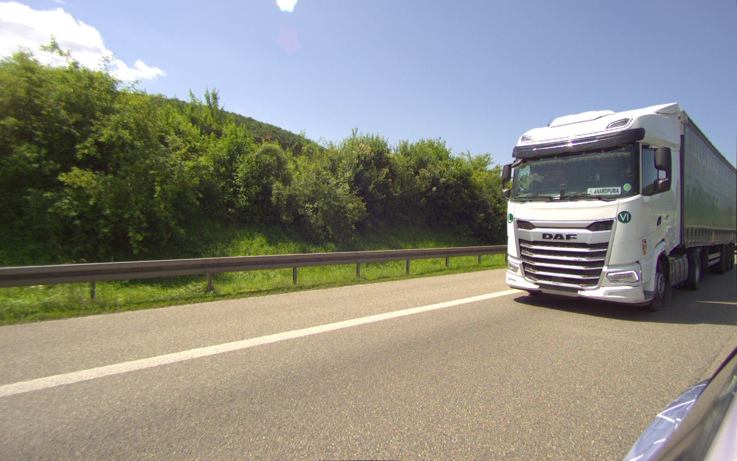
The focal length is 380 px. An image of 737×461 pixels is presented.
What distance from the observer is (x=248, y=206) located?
1310 cm

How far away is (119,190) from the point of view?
9083mm

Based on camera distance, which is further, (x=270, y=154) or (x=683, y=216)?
(x=270, y=154)

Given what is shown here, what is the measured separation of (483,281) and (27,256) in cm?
1098

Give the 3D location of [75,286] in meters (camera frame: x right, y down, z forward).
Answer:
(-5.92, 1.20, 7.81)

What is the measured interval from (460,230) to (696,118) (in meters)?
12.6

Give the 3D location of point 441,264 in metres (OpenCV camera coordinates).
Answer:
(2.66, 1.27, 13.01)

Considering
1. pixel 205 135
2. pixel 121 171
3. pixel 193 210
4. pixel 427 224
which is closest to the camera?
pixel 121 171

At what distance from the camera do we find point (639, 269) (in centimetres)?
637

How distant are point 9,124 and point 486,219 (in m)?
19.4

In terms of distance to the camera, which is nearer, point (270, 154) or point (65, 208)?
point (65, 208)

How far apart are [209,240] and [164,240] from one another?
2.15 meters

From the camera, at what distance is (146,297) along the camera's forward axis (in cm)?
708

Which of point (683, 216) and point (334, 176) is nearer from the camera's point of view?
point (683, 216)

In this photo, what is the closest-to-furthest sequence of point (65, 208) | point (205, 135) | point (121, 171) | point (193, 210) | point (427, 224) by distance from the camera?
1. point (65, 208)
2. point (121, 171)
3. point (193, 210)
4. point (205, 135)
5. point (427, 224)

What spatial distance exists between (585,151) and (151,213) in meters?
9.79

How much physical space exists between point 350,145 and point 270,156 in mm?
3389

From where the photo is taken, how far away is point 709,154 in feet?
33.8

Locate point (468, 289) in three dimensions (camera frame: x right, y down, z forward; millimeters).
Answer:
(2507, 1452, 9097)

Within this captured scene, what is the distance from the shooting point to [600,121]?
682 cm

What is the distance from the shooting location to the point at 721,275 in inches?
481

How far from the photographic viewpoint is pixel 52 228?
8.76 metres

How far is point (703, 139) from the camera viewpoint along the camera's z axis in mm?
9657
